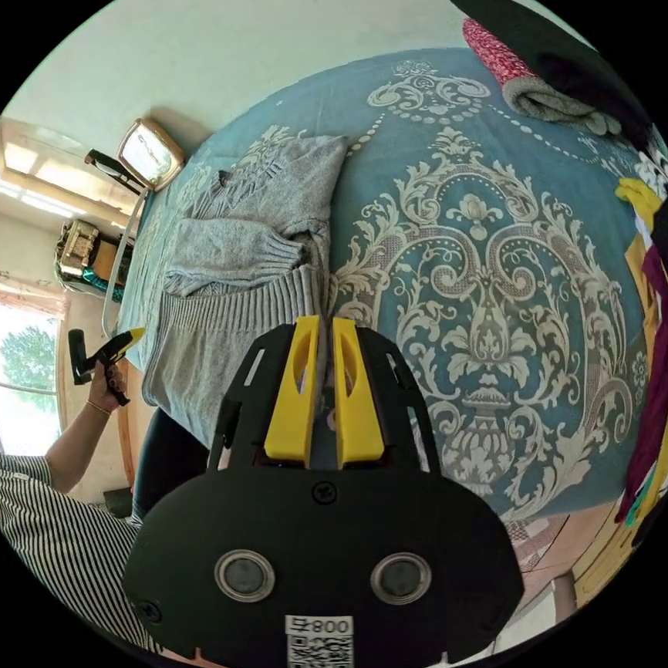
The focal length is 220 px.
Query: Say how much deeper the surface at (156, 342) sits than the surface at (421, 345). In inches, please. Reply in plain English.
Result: That's about 8.8 in.
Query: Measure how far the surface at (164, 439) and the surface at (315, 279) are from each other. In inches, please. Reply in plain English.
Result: Around 18.7 in.
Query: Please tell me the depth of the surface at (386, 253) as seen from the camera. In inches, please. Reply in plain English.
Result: The surface at (386, 253) sits about 9.2 in away.
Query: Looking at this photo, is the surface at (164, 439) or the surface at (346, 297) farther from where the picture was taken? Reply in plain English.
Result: The surface at (164, 439) is deeper.
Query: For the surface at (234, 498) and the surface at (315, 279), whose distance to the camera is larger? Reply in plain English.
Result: Probably the surface at (315, 279).
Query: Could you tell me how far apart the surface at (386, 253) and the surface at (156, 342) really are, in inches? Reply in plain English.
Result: My estimate is 21.6 in.
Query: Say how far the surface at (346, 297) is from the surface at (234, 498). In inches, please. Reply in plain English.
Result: Roughly 9.0 in in a straight line.
